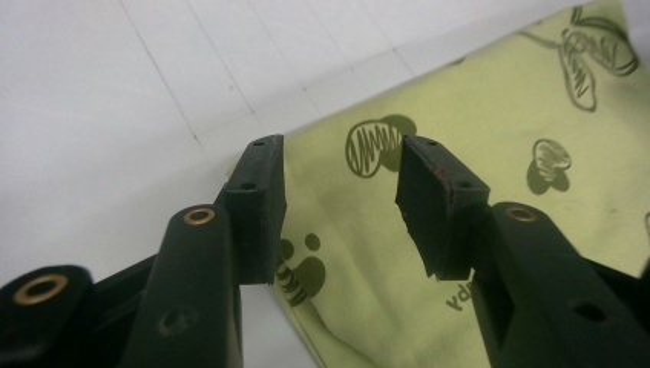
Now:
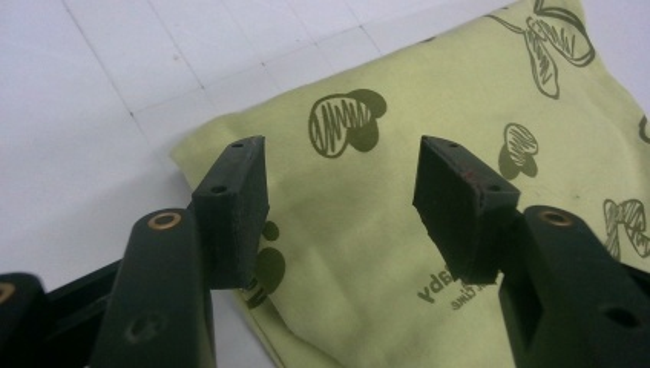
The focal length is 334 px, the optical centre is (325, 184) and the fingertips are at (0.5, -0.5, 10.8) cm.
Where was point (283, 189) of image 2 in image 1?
[322, 205]
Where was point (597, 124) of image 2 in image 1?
[638, 135]
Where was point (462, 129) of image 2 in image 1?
[489, 148]
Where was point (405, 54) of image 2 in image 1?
[435, 78]
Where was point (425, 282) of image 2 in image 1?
[453, 292]
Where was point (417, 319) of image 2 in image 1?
[445, 325]
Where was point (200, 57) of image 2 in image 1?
[250, 86]
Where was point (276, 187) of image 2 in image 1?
[317, 202]
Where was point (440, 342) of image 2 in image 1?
[467, 348]
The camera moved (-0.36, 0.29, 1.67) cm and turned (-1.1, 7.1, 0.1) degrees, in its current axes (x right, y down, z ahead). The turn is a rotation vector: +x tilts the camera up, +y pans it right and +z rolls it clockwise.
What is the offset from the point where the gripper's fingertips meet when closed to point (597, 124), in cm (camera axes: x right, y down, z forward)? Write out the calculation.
In image 1: (638, 135)
Lens distortion: small
Corrected for the turn = (638, 135) rotated by (1.1, -7.1, -0.1) degrees = (569, 133)
Shift in x = 569 − 597 = -28 px
Pixels from centre = 569 − 325 = 244 px
Depth = (focal length × move right − pixels from centre × move ahead) ÷ shift = (334 × (-0.36) − 244 × 1.67) ÷ (-28) = (-120.24 − 407.48) ÷ (-28) = -527.72 ÷ (-28) = 18.8 cm
Right of the camera ≈ 15.5 cm
Down from the camera ≈ -3.4 cm
Offset = (right, down, depth) − fingertips = (15.5, -3.4, 18.8) − (0.5, -0.5, 10.8) = (15.0, -2.9, 8.0) cm
If I closed now, would that point be between the fingertips? no
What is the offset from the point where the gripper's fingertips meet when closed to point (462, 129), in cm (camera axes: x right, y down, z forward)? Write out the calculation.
In image 1: (489, 148)
Lens distortion: small
Corrected for the turn = (489, 148) rotated by (1.1, -7.1, -0.1) degrees = (441, 143)
Shift in x = 441 − 462 = -21 px
Pixels from centre = 441 − 325 = 116 px
Depth = (focal length × move right − pixels from centre × move ahead) ÷ shift = (334 × (-0.36) − 116 × 1.67) ÷ (-21) = (-120.24 − 193.72) ÷ (-21) = -313.96 ÷ (-21) = 15.0 cm
Right of the camera = (x − centre x) × depth ÷ focal length = (462 − 325) × 15.0 ÷ 334 = 6.2 cm
Down from the camera = (y − centre y) × depth ÷ focal length = (129 − 184) × 15.0 ÷ 334 = -2.5 cm
Offset = (right, down, depth) − fingertips = (6.2, -2.5, 15.0) − (0.5, -0.5, 10.8) = (5.7, -2.0, 4.2) cm
If I closed now, would that point be between the fingertips? no
